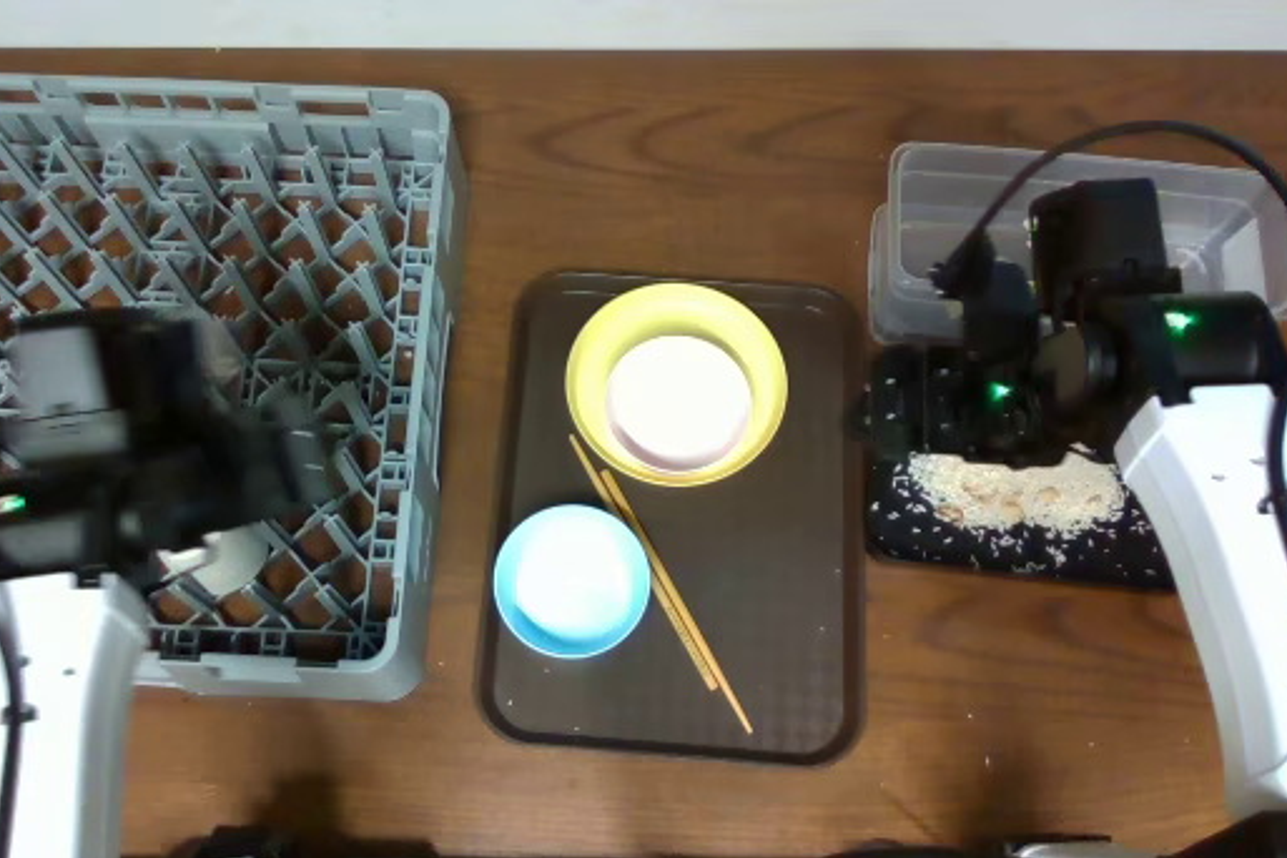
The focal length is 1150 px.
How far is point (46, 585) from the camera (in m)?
0.473
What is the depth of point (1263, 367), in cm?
49.6
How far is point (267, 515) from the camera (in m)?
0.662
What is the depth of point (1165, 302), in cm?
52.0
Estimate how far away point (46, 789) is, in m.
0.435
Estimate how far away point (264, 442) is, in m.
0.656
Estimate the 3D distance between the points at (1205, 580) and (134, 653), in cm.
45.2
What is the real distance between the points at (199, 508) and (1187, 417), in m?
0.478
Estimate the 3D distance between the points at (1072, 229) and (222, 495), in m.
0.475
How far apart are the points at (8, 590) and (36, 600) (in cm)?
1.3
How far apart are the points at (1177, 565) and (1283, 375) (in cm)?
9.4
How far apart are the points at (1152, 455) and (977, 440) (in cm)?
17.6
